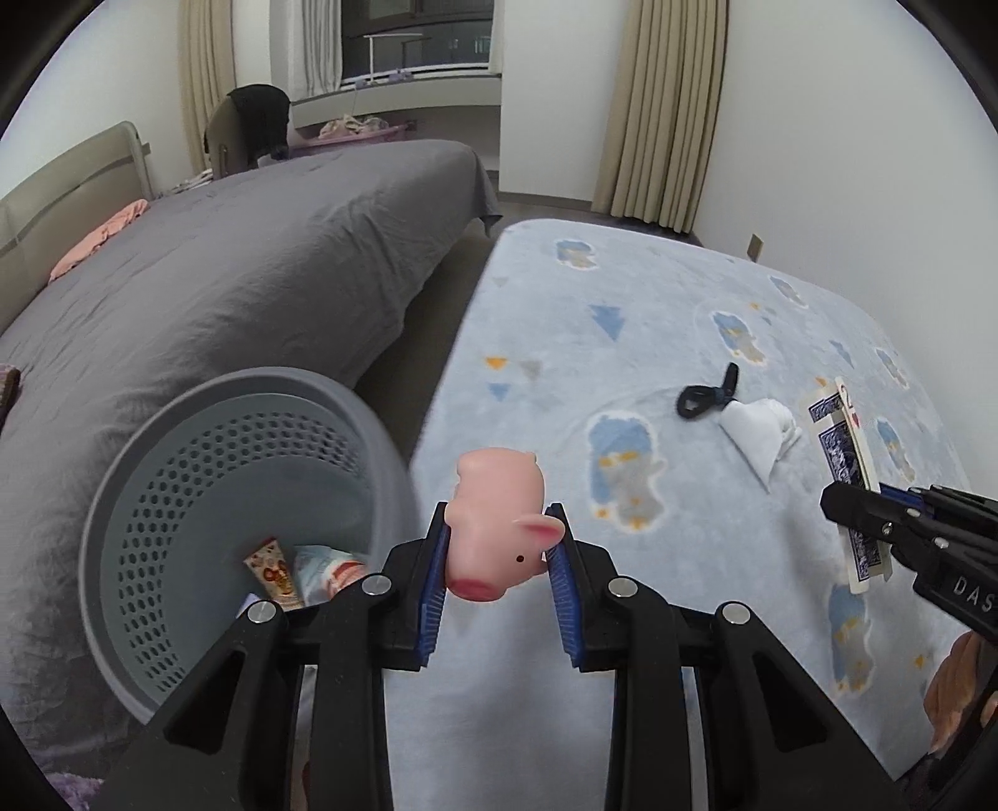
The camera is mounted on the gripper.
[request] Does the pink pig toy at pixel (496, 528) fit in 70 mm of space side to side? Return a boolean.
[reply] true
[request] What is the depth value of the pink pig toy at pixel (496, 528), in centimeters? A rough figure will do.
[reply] The pink pig toy at pixel (496, 528) sits about 10 cm away.
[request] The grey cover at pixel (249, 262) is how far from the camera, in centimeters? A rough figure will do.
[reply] Looks like 39 cm.
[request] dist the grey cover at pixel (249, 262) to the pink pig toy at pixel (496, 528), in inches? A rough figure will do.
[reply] ~19 in
